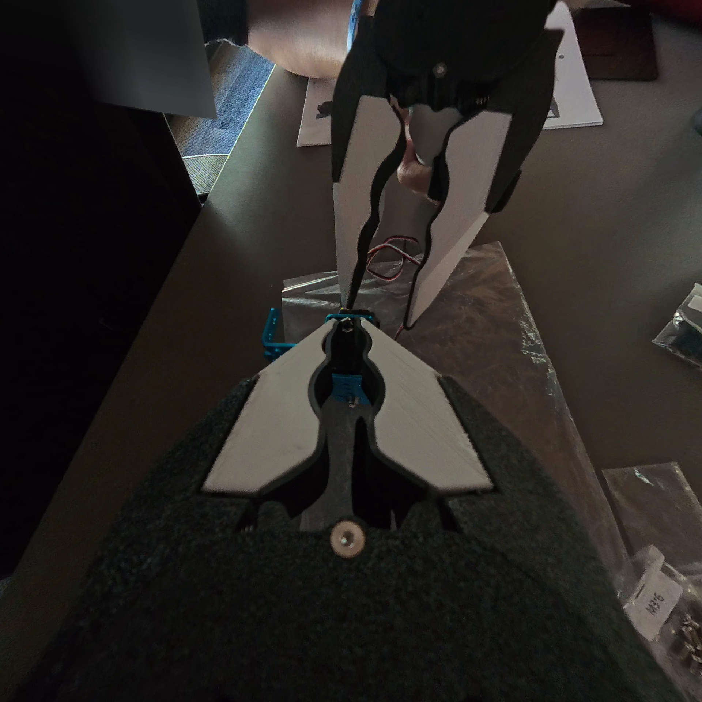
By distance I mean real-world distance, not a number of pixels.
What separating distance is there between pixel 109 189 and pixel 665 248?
39.7cm

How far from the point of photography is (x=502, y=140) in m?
0.130

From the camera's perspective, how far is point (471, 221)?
13.7 cm

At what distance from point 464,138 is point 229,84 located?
239.9 cm

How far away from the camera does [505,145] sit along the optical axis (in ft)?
0.425

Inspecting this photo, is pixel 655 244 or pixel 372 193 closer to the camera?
pixel 372 193

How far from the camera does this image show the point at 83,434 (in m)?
0.209

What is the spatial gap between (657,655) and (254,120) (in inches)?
19.93

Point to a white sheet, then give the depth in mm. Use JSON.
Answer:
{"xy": [569, 94], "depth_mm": 285}

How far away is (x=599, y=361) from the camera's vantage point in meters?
0.190

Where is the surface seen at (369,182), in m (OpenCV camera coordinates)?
(0.009, -0.083, 0.146)

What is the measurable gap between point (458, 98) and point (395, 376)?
0.138 metres

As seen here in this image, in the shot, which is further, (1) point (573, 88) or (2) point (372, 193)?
(1) point (573, 88)

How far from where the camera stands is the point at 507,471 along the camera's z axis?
0.067m

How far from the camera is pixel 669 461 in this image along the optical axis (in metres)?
0.165

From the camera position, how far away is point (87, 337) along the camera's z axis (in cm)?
19.8

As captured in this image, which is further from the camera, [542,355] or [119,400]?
[119,400]

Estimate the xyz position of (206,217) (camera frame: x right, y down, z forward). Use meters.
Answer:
(-0.138, -0.127, 0.280)

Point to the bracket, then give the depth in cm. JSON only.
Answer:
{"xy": [347, 383], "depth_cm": 16.0}
